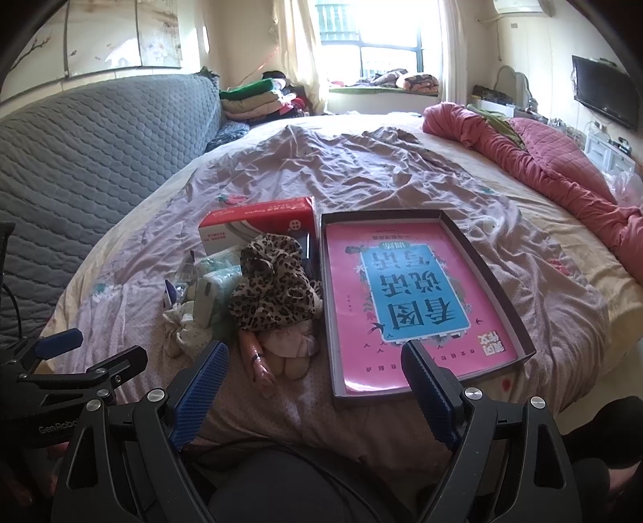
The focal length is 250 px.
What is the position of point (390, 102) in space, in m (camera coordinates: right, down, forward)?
(0.882, -2.074, 2.359)

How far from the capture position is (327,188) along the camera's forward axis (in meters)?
0.574

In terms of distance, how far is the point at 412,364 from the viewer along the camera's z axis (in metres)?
0.097

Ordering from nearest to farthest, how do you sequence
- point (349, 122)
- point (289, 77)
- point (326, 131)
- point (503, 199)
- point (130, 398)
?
point (130, 398) < point (503, 199) < point (326, 131) < point (349, 122) < point (289, 77)

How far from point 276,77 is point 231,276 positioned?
278.7 cm

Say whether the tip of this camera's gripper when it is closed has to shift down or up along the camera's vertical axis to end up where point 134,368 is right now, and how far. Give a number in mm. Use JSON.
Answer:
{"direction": "down", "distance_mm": 24}

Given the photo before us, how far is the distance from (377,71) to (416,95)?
0.845m

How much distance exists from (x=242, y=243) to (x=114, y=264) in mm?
340

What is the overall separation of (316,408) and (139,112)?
46.67 inches

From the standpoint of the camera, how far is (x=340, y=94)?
2344mm

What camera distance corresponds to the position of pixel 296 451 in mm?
193

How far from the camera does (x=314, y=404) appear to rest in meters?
0.211

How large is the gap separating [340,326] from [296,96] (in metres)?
2.594

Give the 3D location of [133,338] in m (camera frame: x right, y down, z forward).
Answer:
(-0.256, 0.088, 0.269)

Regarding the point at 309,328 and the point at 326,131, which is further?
the point at 326,131

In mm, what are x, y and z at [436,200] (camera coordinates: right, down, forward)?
(263, -163, 485)

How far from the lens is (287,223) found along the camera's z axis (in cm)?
33.5

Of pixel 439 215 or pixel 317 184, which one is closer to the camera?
pixel 439 215

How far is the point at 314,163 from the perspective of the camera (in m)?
0.658

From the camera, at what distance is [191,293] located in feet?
1.023

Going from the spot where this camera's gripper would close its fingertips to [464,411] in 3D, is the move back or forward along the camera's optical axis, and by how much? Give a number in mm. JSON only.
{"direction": "back", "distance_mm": 65}

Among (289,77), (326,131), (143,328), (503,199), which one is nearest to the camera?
(143,328)

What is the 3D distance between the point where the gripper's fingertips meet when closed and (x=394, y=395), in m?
0.105

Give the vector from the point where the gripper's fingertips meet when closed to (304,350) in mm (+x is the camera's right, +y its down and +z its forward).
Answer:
(-14, 37, 107)

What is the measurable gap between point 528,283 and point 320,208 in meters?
0.412

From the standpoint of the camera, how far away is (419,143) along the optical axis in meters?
0.854

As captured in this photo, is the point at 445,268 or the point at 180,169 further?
the point at 180,169
